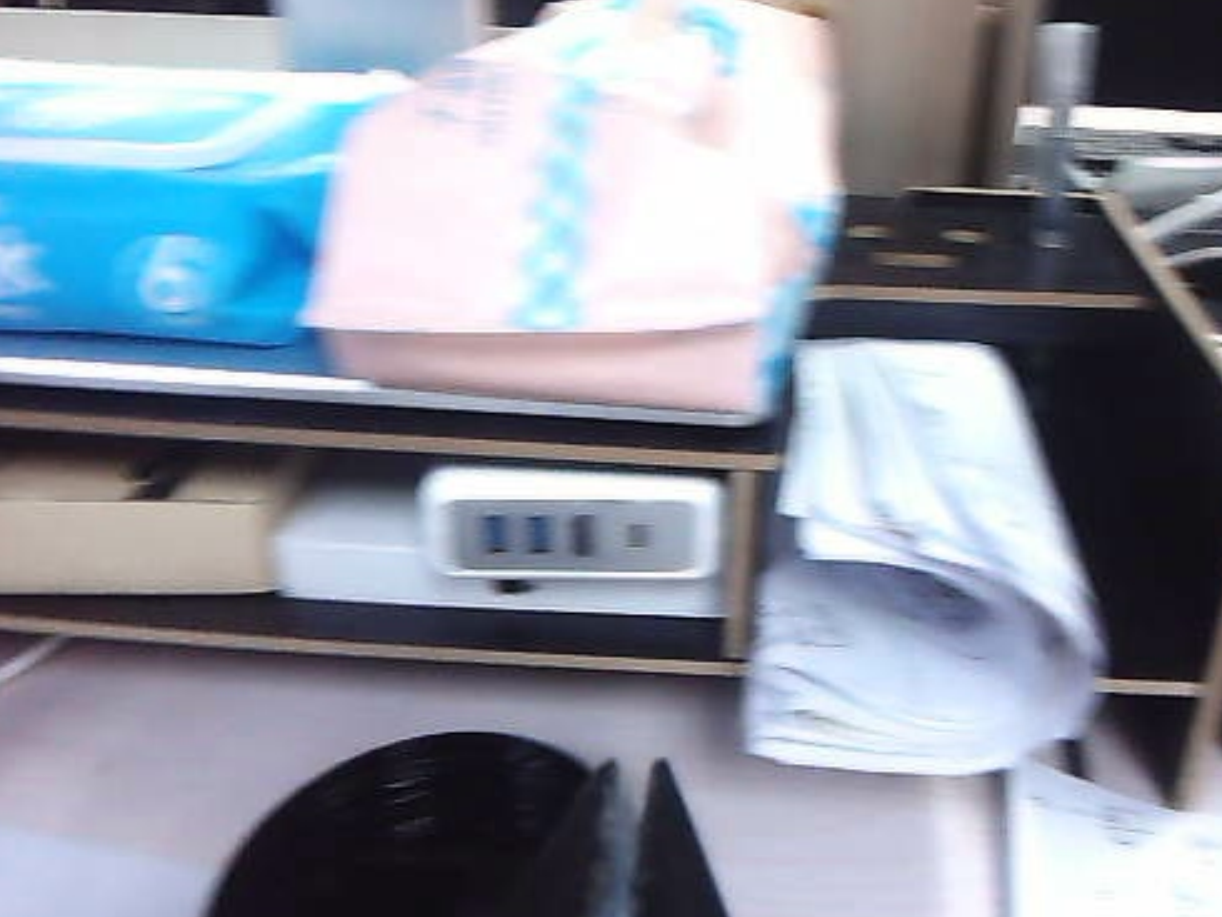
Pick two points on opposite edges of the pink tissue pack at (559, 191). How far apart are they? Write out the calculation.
Physical span ~ 14.0 cm
Edge pixels: (338, 173), (836, 215)
Span in pixels = sqrt((836 - 338)**2 + (215 - 173)**2) = 500 px
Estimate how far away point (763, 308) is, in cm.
26.5
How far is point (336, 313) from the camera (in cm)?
26.1
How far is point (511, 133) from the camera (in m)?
0.282
